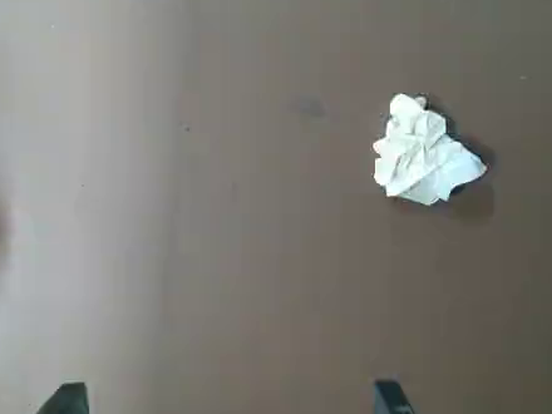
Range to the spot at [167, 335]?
I'd say 64.3 centimeters.
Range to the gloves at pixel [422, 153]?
I'd say 61.5 centimeters.
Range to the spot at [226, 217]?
I'd say 63.6 centimeters.
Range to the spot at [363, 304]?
I'd say 65.3 centimeters.
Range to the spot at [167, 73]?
I'd say 61.9 centimeters.
